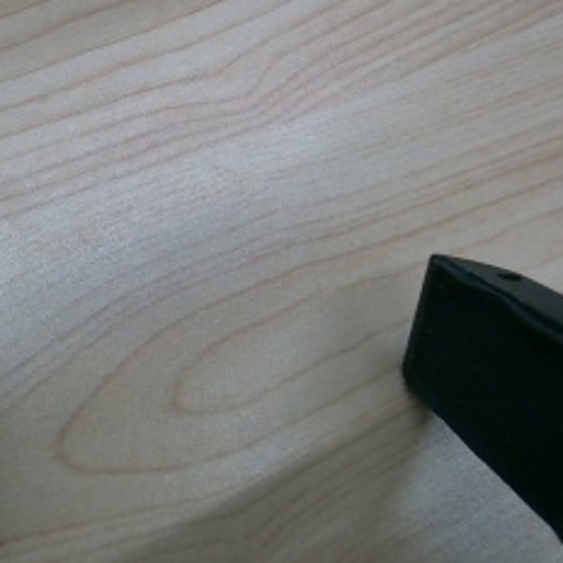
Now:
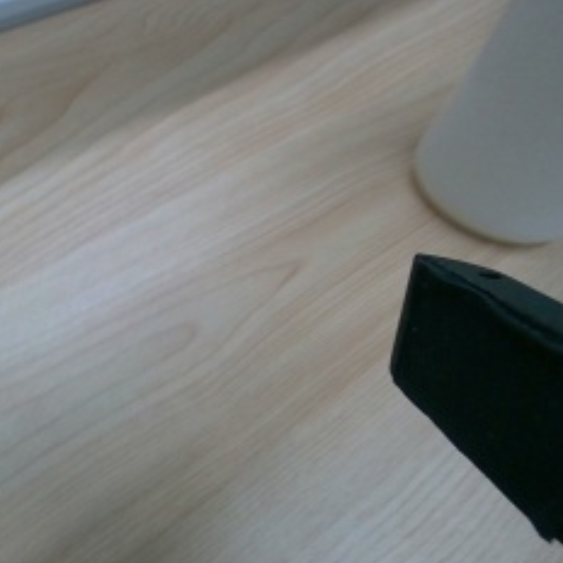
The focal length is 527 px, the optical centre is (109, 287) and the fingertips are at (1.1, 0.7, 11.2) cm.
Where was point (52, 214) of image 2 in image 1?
[383, 14]
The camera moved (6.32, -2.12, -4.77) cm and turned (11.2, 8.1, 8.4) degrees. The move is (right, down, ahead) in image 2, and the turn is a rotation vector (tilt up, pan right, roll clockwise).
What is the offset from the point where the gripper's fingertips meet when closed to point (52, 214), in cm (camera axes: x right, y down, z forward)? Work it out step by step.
Match in image 1: (383, 14)
Lens distortion: small
Corrected for the turn = (383, 14) rotated by (-11.2, -8.1, -8.4) degrees = (248, 118)
Disparity in x = 248 − 52 = 196 px
Pixels from centre = 248 − 109 = 139 px
Depth = (focal length × move right − pixels from centre × move ahead) / disparity = (527 × 6.32 − 139 × (-4.77)) / 196 = (3330.64 − (-663.03)) / 196 = 3993.67 / 196 = 20.4 cm
Right of the camera = (x − centre x) × depth / focal length = (52 − 109) × 20.4 / 527 = -2.2 cm
Down from the camera = (y − centre y) × depth / focal length = (214 − 287) × 20.4 / 527 = -2.8 cm
From the fingertips = (right, down, depth) − fingertips = (-2.2, -2.8, 20.4) − (1.1, 0.7, 11.2) = (-3.3, -3.5, 9.2) cm
Between the fingers? no
